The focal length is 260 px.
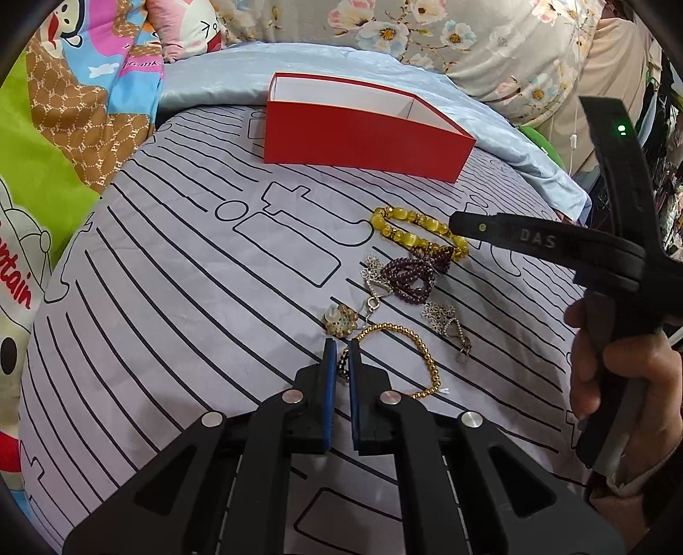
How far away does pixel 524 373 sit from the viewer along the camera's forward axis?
0.150 m

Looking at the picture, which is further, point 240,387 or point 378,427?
point 240,387

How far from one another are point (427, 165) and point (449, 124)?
9.2cm

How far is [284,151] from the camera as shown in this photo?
0.744ft

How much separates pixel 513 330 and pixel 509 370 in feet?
0.122

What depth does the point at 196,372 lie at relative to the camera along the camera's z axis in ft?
0.367

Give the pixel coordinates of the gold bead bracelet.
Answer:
[420,346]

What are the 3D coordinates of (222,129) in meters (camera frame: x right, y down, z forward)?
(-0.151, -0.186, 0.268)

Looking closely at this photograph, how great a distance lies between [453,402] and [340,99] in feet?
1.345

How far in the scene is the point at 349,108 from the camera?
0.657 ft

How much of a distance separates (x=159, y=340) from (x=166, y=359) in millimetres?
12

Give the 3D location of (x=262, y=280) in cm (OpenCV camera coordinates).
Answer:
(-4.8, 0.2, 15.3)

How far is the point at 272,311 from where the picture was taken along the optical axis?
14.3 cm

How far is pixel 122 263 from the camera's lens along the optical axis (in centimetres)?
13.1

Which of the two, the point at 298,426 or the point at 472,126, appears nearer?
the point at 298,426

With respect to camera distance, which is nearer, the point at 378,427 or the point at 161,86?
the point at 378,427

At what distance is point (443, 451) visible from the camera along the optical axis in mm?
64

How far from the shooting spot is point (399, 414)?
70 mm
